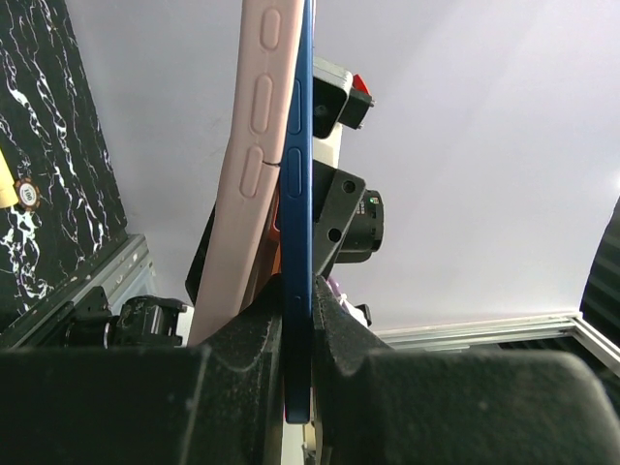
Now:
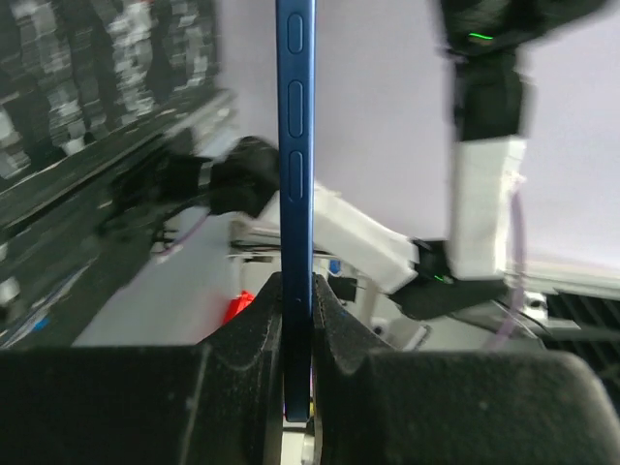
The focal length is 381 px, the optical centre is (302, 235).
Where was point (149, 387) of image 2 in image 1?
on the gripper
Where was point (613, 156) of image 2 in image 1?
[469, 222]
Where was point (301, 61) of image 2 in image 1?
moved
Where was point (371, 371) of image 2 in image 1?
on the gripper
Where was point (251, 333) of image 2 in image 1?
on the gripper
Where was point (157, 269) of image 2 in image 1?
hidden
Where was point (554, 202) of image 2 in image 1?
[440, 266]
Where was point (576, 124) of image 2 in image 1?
[431, 203]
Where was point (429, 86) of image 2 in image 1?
hidden
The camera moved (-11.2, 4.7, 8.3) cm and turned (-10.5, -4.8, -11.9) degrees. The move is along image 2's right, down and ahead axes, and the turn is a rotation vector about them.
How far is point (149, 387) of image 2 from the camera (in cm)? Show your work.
Same point in image 1: it moves with the camera, so can't triangulate
Depth ~ 3.2 cm
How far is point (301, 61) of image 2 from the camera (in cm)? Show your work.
Same point in image 1: it moved, so can't triangulate
Depth ~ 8.7 cm
